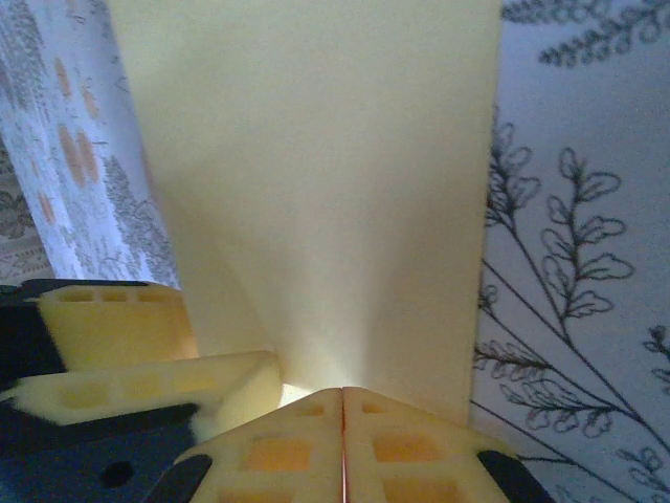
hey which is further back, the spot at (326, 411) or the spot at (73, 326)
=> spot at (73, 326)
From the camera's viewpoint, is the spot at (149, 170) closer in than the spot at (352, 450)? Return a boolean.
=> false
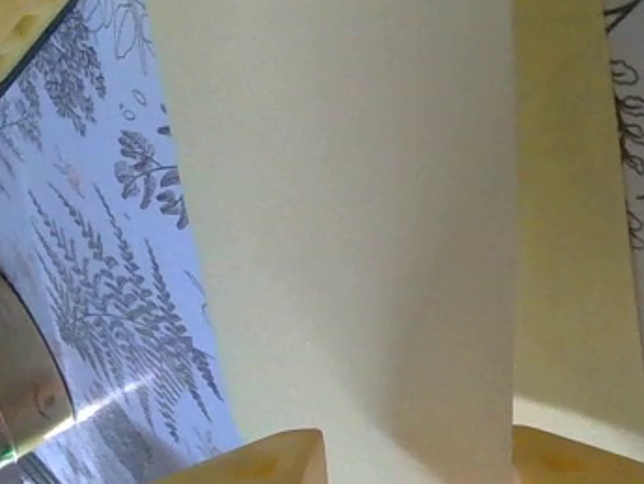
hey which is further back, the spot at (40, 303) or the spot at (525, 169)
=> spot at (40, 303)
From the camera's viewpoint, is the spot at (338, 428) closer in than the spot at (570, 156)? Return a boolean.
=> false
